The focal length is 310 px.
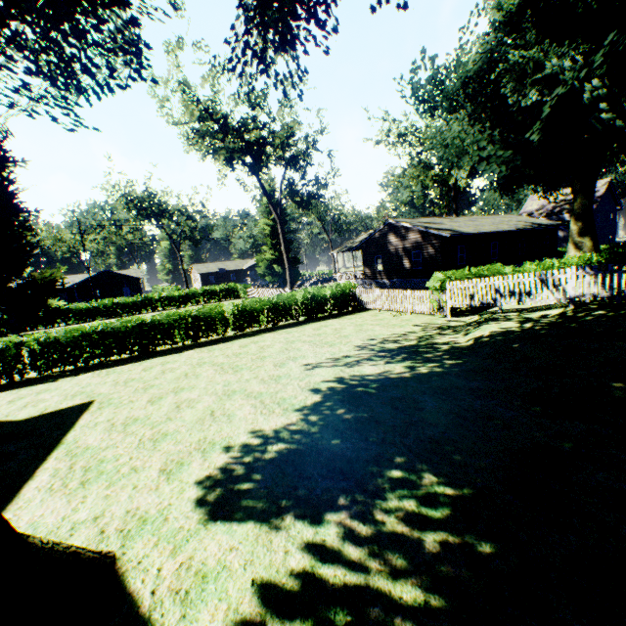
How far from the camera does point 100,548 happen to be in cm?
412

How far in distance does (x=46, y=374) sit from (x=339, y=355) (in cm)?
1282

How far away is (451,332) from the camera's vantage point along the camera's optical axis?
42.1 ft

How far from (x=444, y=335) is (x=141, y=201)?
182ft

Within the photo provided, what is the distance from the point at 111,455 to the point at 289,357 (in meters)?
6.48

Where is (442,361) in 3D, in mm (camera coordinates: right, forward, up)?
(3969, 9586, -1483)

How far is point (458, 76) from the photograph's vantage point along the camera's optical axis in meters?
20.3

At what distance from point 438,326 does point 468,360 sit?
4.91m

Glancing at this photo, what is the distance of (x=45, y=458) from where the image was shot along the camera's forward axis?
6.57 metres

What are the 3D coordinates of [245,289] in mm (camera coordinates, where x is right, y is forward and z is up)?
(-8783, 40438, 3096)

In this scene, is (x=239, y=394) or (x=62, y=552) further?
(x=239, y=394)

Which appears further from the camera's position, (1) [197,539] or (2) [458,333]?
(2) [458,333]

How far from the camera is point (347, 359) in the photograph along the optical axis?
10844 mm

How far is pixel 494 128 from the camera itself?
71.5 feet

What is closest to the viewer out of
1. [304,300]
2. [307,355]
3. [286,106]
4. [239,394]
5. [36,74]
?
[36,74]

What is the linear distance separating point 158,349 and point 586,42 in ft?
92.7

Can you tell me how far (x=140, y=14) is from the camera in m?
11.9

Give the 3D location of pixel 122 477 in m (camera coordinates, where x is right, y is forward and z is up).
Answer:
(-3.40, 5.59, -2.94)

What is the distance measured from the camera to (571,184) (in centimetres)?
2481

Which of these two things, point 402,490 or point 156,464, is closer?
point 402,490

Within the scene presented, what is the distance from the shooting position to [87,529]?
4469 mm

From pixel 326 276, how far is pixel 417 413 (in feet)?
216

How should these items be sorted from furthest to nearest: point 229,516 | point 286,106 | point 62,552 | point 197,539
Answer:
point 286,106
point 229,516
point 197,539
point 62,552
